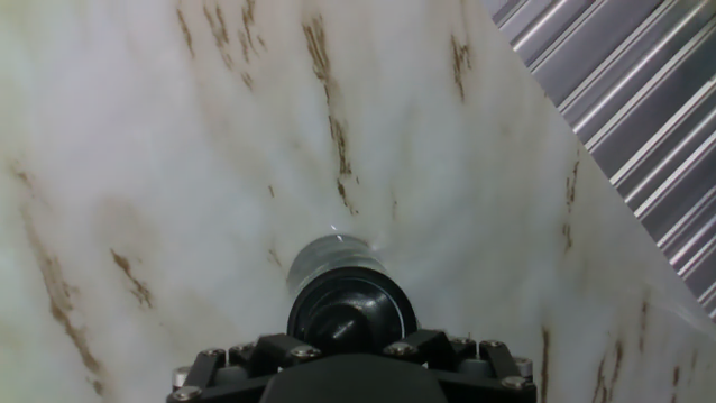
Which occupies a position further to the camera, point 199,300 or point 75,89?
point 199,300

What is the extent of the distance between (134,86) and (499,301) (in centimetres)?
29.6

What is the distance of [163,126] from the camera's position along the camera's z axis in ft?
0.99

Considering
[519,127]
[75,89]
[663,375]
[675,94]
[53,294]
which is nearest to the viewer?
[75,89]

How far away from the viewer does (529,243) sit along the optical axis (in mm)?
387

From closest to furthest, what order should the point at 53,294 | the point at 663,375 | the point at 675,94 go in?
the point at 53,294, the point at 675,94, the point at 663,375

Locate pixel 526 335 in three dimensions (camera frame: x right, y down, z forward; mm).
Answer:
(136, 107, 409)

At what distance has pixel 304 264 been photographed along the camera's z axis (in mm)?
328

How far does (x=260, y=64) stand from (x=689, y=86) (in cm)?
32.7

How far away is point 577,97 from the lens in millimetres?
368

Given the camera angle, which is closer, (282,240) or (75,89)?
(75,89)

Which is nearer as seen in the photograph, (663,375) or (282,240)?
(282,240)

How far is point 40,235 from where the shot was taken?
301 mm

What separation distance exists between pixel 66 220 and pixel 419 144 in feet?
0.73

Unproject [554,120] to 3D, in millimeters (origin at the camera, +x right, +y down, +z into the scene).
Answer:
(142, -58, 366)

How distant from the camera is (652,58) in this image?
0.38 m

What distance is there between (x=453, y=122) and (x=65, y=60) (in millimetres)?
237

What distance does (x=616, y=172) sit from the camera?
1.291ft

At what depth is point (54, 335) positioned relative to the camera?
0.32 metres

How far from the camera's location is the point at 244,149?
31.7 centimetres

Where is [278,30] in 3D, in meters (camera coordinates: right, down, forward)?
(-0.047, -0.102, 0.303)

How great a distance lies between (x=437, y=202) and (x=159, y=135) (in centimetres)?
18.7

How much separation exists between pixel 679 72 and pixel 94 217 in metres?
0.42
